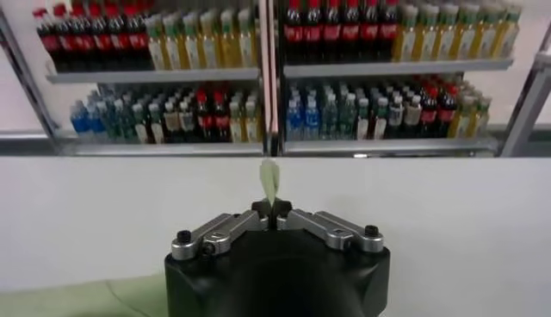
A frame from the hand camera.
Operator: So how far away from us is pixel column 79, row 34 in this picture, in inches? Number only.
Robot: 43.5
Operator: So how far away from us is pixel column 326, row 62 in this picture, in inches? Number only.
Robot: 43.7
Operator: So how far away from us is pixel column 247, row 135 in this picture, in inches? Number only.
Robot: 50.5
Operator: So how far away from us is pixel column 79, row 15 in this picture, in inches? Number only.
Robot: 43.8
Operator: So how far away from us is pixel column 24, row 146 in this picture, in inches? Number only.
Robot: 65.1
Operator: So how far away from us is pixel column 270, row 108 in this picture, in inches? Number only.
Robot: 43.7
